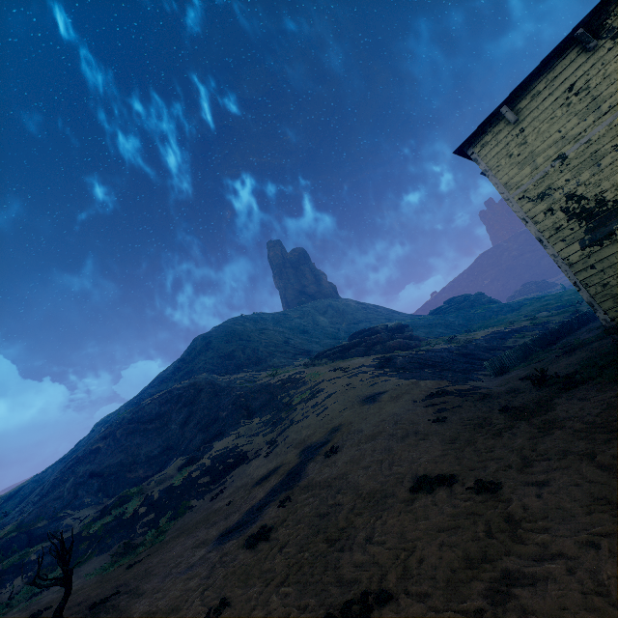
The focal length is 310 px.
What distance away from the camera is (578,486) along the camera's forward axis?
3623mm

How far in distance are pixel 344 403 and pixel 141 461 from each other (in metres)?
19.0

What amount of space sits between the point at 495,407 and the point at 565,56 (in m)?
9.19

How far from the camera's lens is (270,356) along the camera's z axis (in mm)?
39281

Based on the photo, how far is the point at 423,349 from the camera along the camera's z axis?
1165 inches

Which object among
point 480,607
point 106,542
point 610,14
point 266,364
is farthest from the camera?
point 266,364

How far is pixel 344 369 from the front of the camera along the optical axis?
21.8 m

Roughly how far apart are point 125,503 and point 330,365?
1598 cm

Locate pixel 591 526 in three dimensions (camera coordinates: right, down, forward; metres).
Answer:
(2.65, 2.04, 2.90)

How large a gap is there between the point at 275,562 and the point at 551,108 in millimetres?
11393

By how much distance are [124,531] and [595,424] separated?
768 inches

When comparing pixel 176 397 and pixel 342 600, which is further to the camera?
pixel 176 397

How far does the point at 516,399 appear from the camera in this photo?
377 inches

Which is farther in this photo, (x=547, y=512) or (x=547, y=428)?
(x=547, y=428)

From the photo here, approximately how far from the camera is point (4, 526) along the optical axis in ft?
76.1

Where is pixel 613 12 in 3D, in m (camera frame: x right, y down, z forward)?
(6.49, -6.32, 6.58)

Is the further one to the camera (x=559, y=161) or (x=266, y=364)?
(x=266, y=364)

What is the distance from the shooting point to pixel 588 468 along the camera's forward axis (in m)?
3.81

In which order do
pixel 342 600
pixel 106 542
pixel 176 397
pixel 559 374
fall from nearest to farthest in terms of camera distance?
pixel 342 600 → pixel 559 374 → pixel 106 542 → pixel 176 397

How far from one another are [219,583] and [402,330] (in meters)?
37.1

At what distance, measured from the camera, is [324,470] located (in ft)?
29.8

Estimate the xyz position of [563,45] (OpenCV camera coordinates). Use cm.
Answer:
(586, -606, 711)

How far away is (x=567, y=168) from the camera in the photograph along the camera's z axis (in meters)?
7.45
